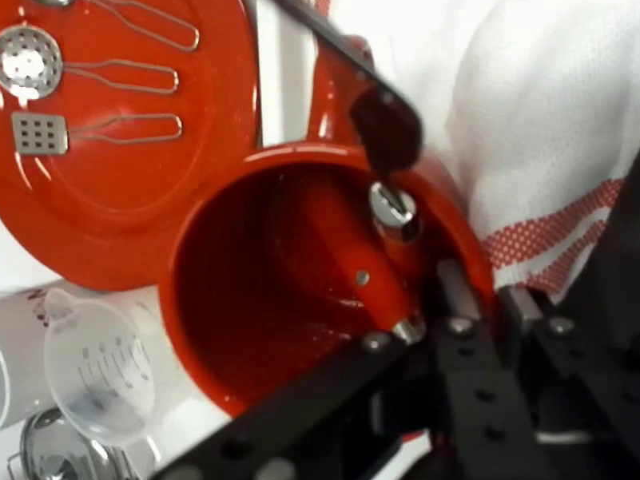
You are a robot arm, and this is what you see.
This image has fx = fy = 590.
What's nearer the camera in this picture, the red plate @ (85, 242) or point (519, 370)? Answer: Point (519, 370).
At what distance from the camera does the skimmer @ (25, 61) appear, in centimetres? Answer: 40.0 centimetres.
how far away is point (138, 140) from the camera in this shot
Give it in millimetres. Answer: 383 millimetres.
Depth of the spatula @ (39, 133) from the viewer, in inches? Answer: 16.2 inches.
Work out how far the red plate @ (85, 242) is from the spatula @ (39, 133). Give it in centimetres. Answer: 8.1 centimetres.
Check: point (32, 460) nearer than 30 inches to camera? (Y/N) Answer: Y.
